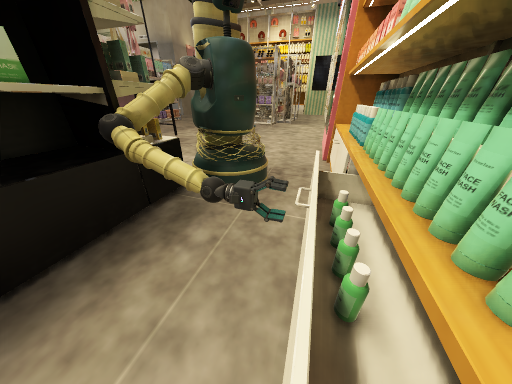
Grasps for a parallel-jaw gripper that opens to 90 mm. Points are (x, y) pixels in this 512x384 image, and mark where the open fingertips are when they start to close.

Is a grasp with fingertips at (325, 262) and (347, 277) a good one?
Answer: No

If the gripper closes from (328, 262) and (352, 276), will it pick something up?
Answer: No

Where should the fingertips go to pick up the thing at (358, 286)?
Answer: [[345, 272], [371, 287]]

